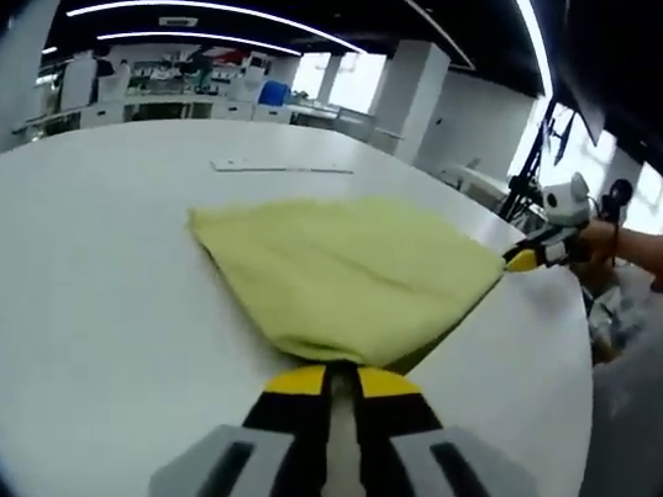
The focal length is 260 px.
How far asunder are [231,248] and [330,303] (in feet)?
0.32

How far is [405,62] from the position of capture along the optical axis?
3.65 m

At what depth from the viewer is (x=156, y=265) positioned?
0.552ft

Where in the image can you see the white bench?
(68, 290)

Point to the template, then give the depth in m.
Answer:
[284, 165], 0.460 m

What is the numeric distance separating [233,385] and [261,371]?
0.02 metres

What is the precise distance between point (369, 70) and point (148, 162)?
6.13 meters

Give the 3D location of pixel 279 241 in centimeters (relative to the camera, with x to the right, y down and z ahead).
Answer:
(-4.7, -0.7, 23.4)

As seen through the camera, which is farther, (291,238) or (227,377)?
(291,238)

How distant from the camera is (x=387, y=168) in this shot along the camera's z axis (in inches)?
28.36

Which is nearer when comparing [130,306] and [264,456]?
[264,456]

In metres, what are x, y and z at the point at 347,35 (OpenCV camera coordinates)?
(0.306, -4.633, 4.218)

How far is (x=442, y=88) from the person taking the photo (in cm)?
430.5

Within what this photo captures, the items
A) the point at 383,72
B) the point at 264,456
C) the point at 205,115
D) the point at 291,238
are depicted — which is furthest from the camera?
the point at 383,72

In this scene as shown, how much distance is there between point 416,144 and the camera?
4.44 metres

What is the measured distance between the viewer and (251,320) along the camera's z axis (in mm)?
158

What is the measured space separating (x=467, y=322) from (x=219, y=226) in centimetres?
24.9

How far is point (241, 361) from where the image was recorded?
130 millimetres

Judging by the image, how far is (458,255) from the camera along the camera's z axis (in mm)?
315

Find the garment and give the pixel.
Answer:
[346,271]
